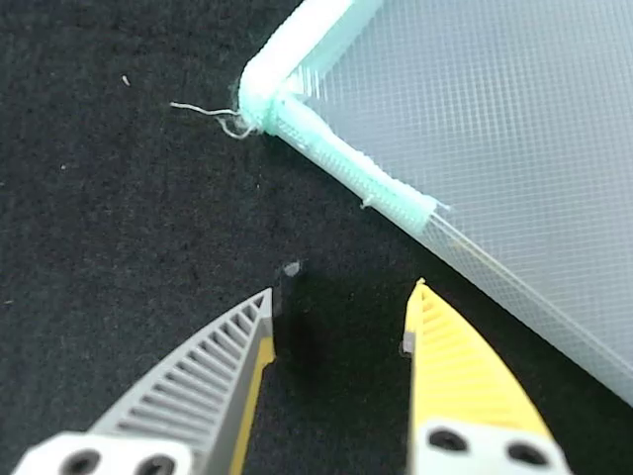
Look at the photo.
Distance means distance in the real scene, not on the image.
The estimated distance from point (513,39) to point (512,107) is 2.3 cm.
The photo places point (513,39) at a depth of 15.2 cm.
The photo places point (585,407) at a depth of 14.1 cm.
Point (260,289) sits 14.7 cm from the camera.
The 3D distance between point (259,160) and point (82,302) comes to 7.5 cm.
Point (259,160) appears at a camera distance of 15.0 cm.
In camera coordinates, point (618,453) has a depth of 13.9 cm.
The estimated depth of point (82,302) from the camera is 14.9 cm.
